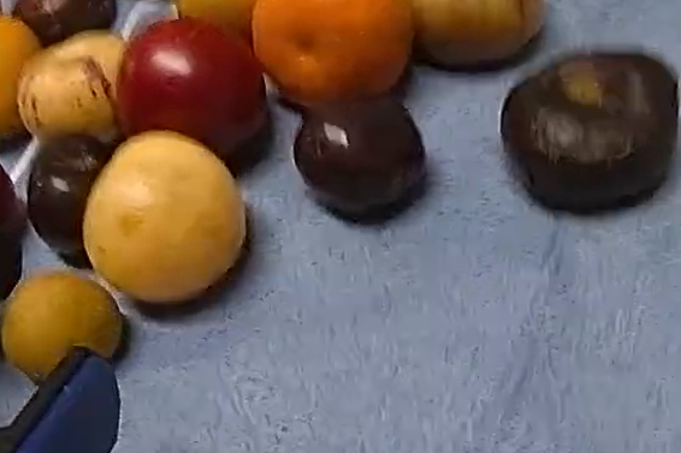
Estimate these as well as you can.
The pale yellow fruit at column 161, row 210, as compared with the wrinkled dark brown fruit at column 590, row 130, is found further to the left in the image.
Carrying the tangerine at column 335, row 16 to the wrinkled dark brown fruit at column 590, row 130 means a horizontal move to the right in the frame.
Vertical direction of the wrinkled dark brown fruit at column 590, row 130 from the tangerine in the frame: down
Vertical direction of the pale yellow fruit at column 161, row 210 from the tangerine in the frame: down
